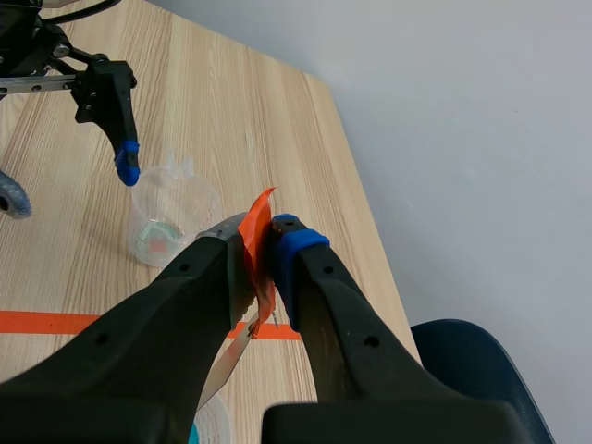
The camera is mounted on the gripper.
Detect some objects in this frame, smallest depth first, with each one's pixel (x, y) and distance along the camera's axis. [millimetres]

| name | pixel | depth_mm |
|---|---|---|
| clear plastic cup | [171, 204] | 477 |
| dark blue chair | [462, 355] | 552 |

